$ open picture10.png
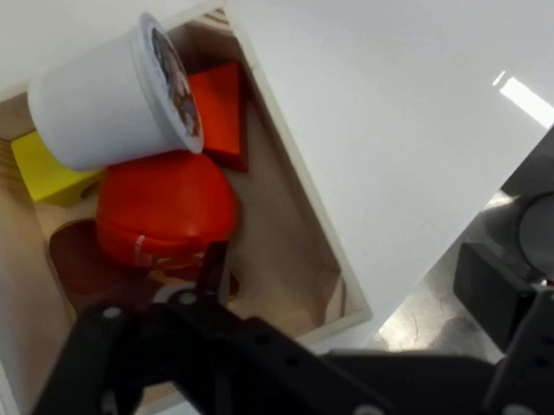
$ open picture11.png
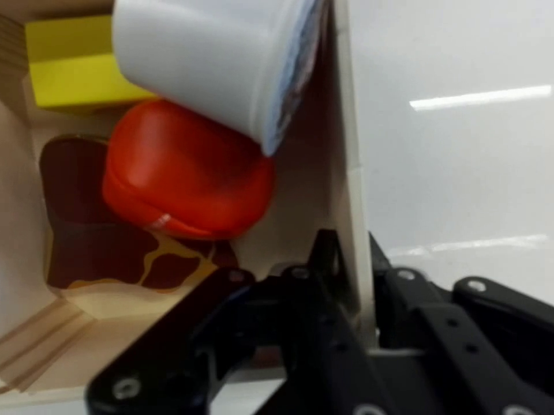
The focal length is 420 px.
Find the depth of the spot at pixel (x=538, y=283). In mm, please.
216 mm.

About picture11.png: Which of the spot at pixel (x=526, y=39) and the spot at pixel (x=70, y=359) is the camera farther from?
The spot at pixel (x=526, y=39).

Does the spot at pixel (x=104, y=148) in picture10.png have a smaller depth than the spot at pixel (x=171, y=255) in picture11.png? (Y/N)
Y.

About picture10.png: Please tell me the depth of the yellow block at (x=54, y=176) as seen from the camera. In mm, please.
181 mm.

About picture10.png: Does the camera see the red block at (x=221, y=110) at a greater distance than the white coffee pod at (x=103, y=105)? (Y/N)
Y.

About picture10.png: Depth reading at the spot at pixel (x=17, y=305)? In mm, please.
165 mm.

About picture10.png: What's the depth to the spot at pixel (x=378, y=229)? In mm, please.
214 mm.

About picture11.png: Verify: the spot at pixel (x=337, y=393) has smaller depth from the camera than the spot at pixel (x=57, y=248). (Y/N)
Y.

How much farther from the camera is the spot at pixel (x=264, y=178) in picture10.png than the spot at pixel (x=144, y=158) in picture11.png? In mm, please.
76 mm.

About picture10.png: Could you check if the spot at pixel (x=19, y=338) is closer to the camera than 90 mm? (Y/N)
N.

